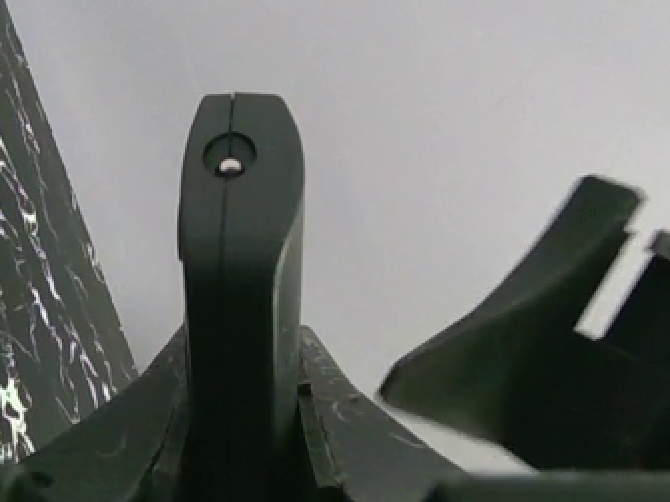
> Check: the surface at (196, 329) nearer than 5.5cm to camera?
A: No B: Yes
A
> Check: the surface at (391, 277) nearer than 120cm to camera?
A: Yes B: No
A
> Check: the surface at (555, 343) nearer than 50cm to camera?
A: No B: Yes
B
